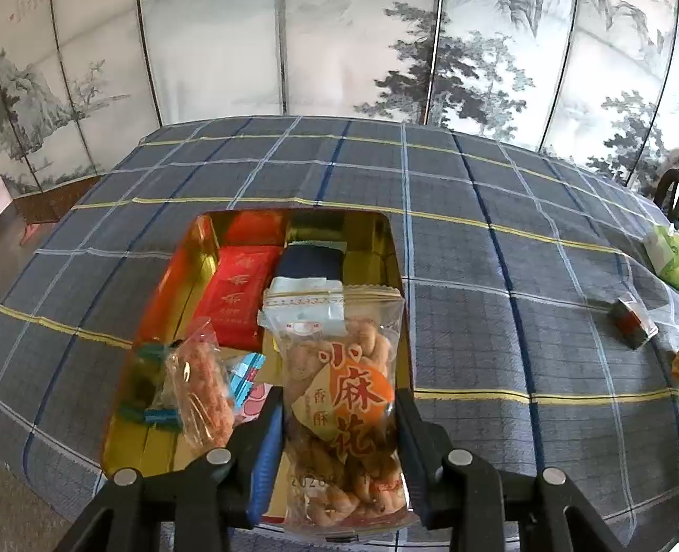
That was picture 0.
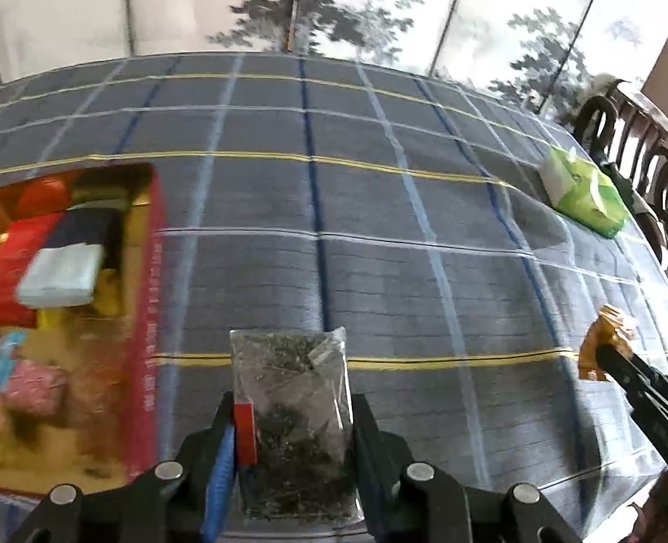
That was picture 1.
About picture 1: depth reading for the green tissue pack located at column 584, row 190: 39.5 cm
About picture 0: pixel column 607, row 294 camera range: 28.8 cm
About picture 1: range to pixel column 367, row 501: 7.4 cm
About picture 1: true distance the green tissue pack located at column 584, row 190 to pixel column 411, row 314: 34.8 cm
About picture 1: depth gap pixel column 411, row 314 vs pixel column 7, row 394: 12.8 cm
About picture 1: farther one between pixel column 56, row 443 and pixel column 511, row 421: pixel column 511, row 421
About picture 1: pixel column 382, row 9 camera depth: 86.7 cm
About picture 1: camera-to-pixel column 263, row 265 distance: 26.4 cm
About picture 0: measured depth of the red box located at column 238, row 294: 25.1 cm
